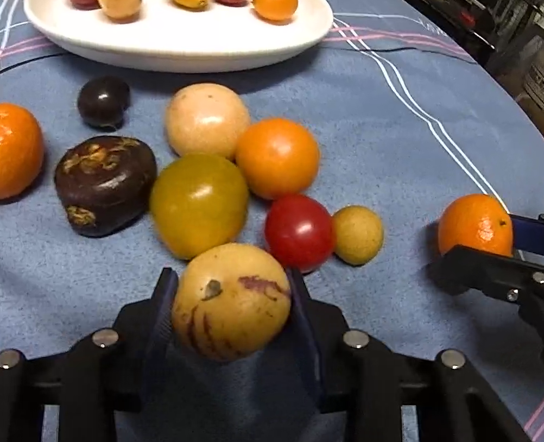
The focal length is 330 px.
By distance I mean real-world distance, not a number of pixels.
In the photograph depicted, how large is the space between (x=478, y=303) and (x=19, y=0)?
456 mm

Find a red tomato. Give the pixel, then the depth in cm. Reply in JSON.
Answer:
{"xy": [298, 233], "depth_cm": 12.8}

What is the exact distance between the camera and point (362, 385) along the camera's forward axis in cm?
6.7

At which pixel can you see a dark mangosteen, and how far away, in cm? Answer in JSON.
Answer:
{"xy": [103, 184], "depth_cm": 11.8}

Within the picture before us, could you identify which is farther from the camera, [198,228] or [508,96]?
[508,96]

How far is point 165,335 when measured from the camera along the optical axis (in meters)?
0.10

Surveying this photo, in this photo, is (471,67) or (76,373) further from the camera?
(471,67)

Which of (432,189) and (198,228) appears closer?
(198,228)

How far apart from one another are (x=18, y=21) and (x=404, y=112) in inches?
13.20

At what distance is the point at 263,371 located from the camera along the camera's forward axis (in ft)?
0.39

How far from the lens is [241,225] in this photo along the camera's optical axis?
5.14 inches

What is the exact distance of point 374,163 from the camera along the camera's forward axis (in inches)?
7.60

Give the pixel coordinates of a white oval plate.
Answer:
[174, 42]

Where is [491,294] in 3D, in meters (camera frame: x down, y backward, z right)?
(0.034, -0.121, 0.097)

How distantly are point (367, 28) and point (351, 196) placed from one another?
8.98 inches

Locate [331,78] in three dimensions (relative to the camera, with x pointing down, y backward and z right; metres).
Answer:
(-0.104, -0.230, 0.047)

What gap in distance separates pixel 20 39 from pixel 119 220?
0.20m

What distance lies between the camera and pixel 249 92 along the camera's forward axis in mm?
200

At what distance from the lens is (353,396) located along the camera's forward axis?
68mm

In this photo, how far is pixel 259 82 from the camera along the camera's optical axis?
0.679 ft
